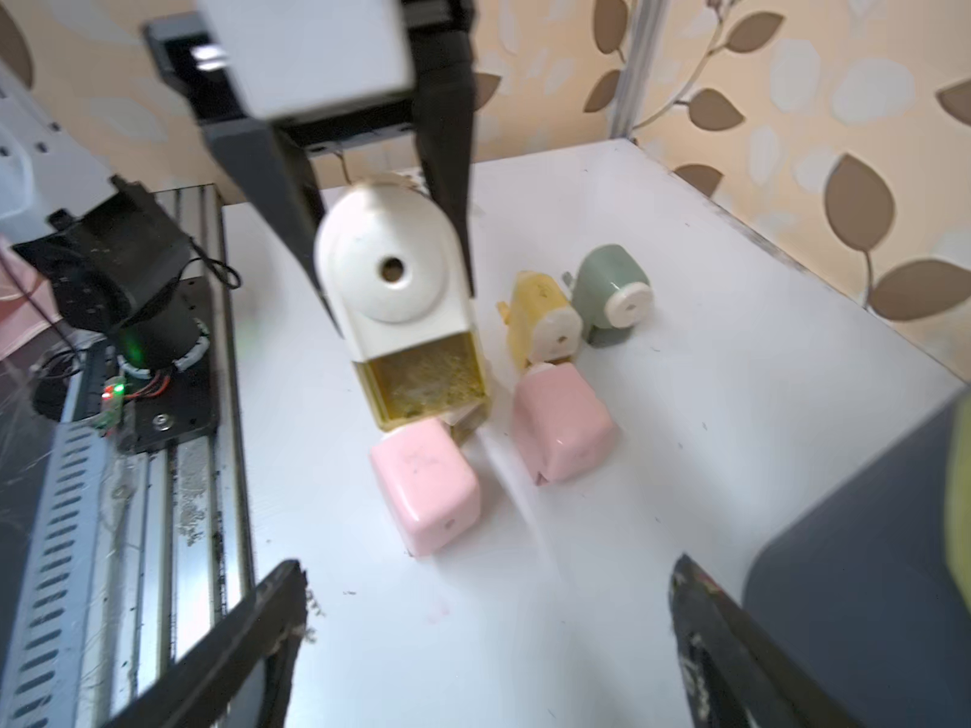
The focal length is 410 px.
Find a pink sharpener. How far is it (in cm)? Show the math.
Pixel: (428, 481)
Opposite edges: (387, 503), (470, 466)
Apparent size = √((470 - 387)² + (503 - 466)²) = 91 px
Actual size ≈ 5.5 cm
Depth = focal length · actual size / apparent size = 410 · 5.5 / 91 = 24.8 cm
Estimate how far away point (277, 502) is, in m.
0.317
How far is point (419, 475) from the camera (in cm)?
25.6
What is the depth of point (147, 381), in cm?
36.4
